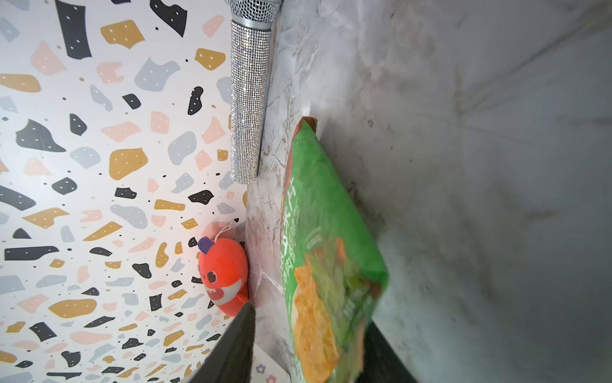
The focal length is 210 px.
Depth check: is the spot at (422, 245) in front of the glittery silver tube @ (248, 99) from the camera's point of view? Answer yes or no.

yes

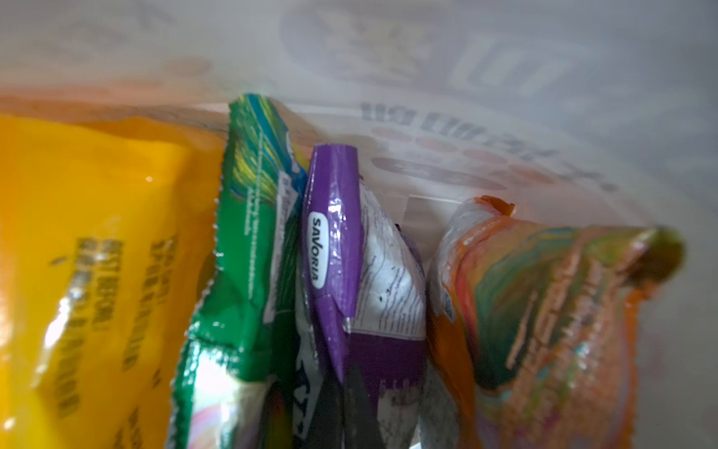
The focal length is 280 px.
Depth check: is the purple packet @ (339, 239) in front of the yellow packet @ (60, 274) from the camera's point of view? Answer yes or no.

no

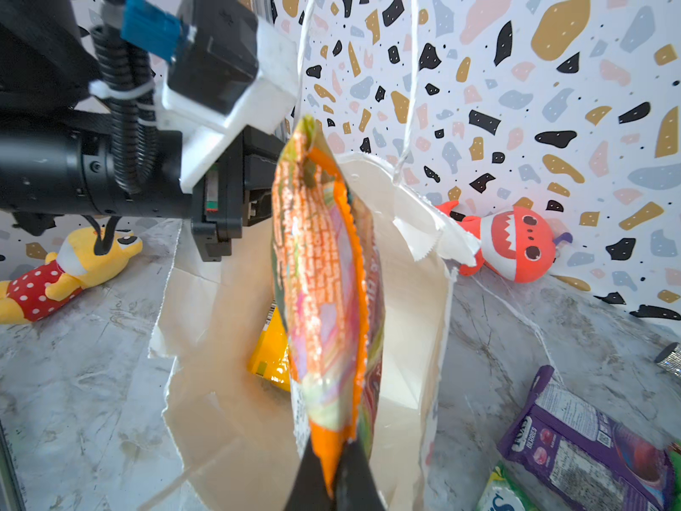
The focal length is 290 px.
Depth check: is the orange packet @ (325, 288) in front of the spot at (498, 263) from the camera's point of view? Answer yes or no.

yes

